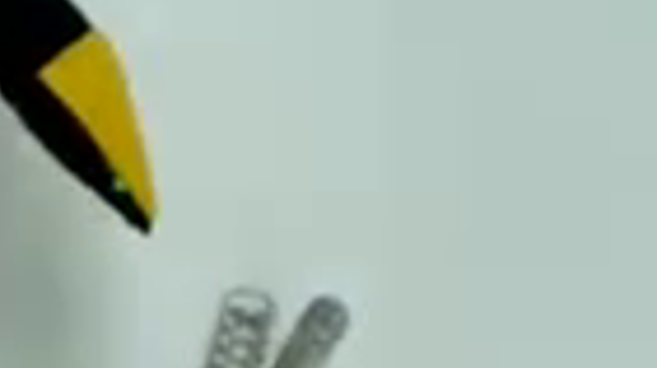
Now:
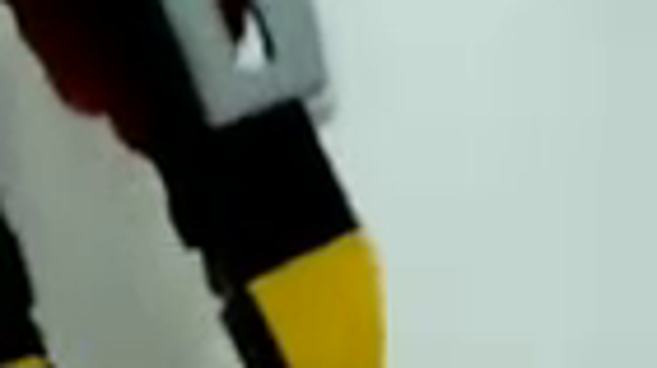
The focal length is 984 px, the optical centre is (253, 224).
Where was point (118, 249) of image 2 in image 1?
out of view
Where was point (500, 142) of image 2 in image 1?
[170, 42]
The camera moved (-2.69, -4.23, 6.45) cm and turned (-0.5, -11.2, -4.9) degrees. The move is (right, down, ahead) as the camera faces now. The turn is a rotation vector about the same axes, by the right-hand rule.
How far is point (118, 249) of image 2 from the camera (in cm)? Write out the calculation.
Match in image 1: out of view, so can't triangulate
Depth by eye ≈ 24.4 cm
